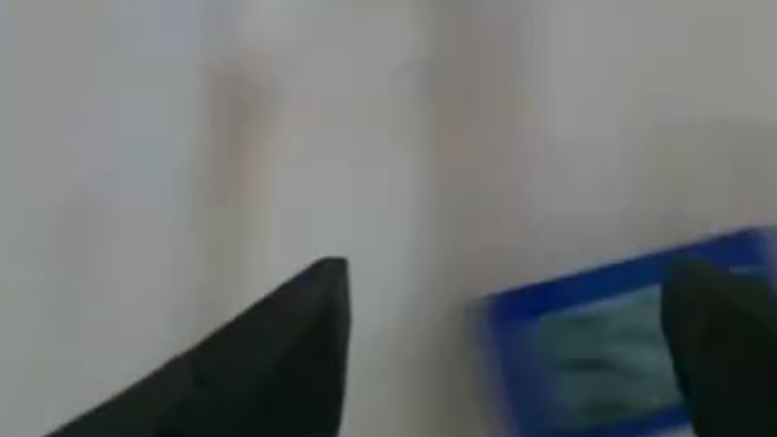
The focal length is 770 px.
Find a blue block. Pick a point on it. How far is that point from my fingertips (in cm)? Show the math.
Where the fingertips would meet: pixel (502, 283), depth ≈ 11.0 cm
Blue block: pixel (604, 366), depth ≈ 15.4 cm
Forward = object depth - fingertip depth = 15.4 - 11.0 = 4.4 cm
Right of the fingertips ≈ 2.5 cm
Down from the fingertips ≈ 2.5 cm
Total distance = √(forward² + right² + down²) = √(4.4² + 2.5² + 2.5²) = 5.6 cm
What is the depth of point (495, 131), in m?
0.172
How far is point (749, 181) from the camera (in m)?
0.173
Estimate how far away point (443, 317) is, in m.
0.161
